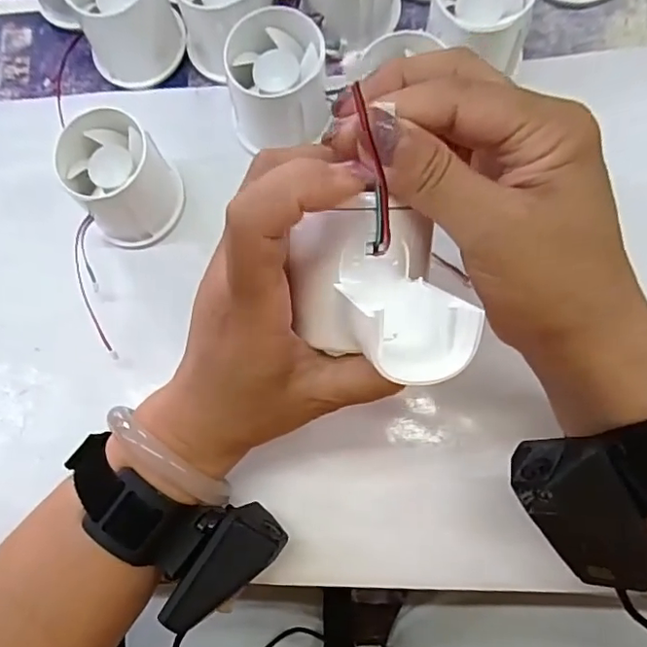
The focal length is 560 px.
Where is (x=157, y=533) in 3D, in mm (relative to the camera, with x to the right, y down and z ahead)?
(-75, 96, 235)

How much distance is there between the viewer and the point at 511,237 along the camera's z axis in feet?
0.633

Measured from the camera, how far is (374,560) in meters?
0.291

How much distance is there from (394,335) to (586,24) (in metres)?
0.256

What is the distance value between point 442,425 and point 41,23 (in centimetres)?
35.8

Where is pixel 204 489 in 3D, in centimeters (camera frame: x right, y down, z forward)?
(-5.7, 8.1, 25.3)

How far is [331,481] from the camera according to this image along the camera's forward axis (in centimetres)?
29.7

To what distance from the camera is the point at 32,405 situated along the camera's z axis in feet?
1.051

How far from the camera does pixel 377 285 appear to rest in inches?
8.53

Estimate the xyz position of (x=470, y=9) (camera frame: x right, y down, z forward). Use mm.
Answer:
(73, -154, 330)

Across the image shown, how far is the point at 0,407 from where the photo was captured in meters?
0.319

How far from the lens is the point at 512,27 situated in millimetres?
319

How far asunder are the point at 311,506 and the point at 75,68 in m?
0.307

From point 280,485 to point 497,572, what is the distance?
4.81 inches

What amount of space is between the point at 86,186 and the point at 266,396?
174 mm

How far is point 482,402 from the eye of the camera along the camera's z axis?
0.977 ft

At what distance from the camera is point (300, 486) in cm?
29.1

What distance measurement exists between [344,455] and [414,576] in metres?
0.076
